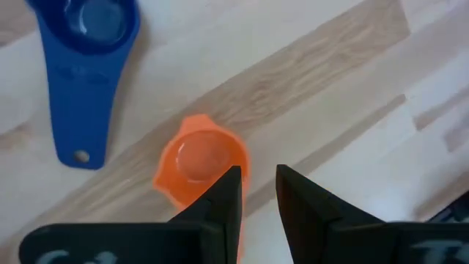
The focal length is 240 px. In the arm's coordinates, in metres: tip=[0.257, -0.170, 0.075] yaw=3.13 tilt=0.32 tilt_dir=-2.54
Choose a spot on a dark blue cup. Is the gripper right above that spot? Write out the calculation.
Dark blue cup: at (86, 66)
Where the gripper would land: (229, 148)
Gap right in the image: about -0.086 m
Gap up in the image: about 0.054 m
Image right, in the arm's axes = (cos(yaw), sin(yaw)) = (cos(3.13), sin(3.13)) = (-1.000, 0.012)
Image up, in the arm's axes = (-sin(yaw), cos(yaw)) = (-0.012, -1.000)
Move = gap right * image right + gap up * image up = -0.086 * (-1.000, 0.012) + 0.054 * (-0.012, -1.000) = (0.085, -0.055) m
New position = tip + move = (0.257, -0.170) + (0.085, -0.055) = (0.342, -0.225) m
Length of the move = sqrt(0.085^2 + (-0.055)^2) = 0.101 m
Lined up (within 0.02 m)? 0.101 >= 0.02, so no
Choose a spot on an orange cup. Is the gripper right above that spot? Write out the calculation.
Orange cup: at (199, 163)
Where the gripper would land: (229, 148)
Gap right in the image: about -0.019 m
Gap up in the image: about -0.014 m
Image right, in the arm's axes = (cos(yaw), sin(yaw)) = (cos(3.13), sin(3.13)) = (-1.000, 0.012)
Image up, in the arm's axes = (-sin(yaw), cos(yaw)) = (-0.012, -1.000)
Move = gap right * image right + gap up * image up = -0.019 * (-1.000, 0.012) + (-0.014) * (-0.012, -1.000) = (0.019, 0.014) m
New position = tip + move = (0.257, -0.170) + (0.019, 0.014) = (0.276, -0.156) m
Length of the move = sqrt(0.019^2 + 0.014^2) = 0.024 m
Lined up (within 0.02 m)? 0.024 >= 0.02, so no
